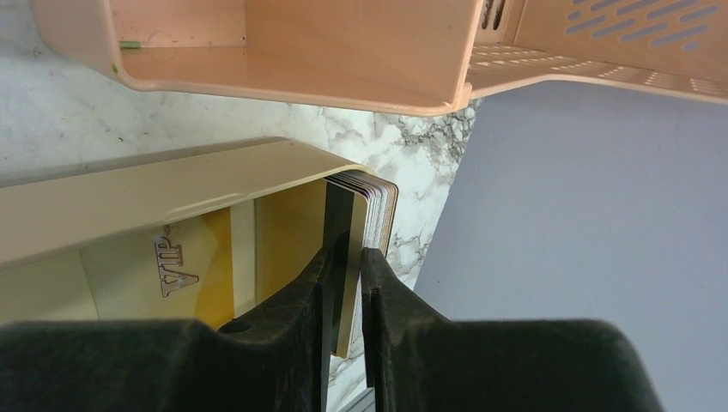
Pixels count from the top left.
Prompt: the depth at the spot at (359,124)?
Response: 217 mm

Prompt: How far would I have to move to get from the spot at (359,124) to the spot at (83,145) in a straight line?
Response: 137 mm

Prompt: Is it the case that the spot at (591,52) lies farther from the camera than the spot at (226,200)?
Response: yes

